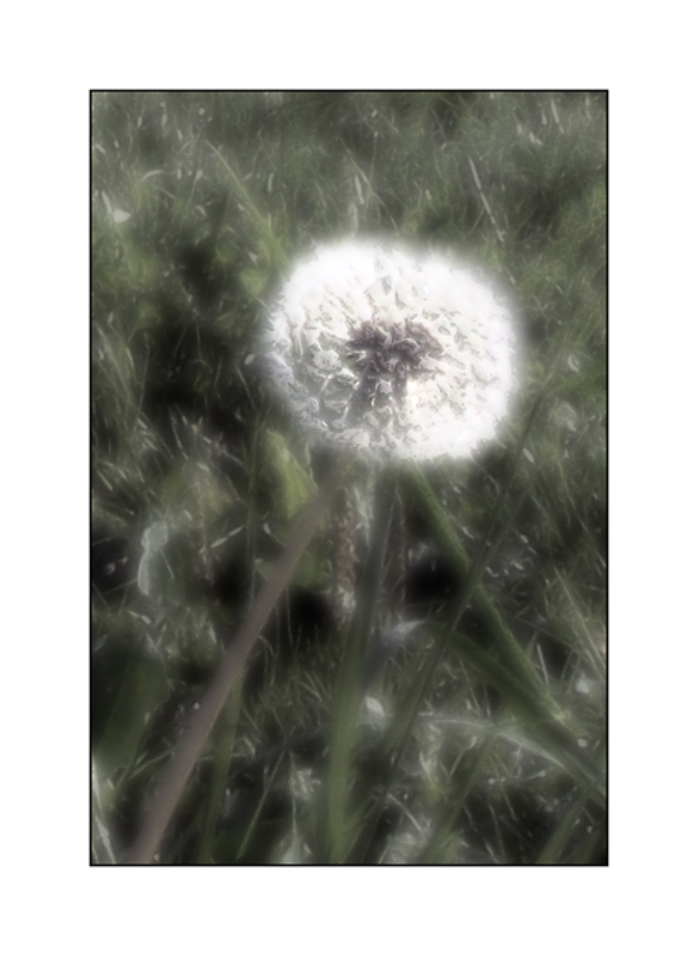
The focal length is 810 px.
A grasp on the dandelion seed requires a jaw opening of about 5 centimetres.
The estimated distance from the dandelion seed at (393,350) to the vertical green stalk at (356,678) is 6 centimetres.
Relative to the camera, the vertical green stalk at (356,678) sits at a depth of 14 centimetres.
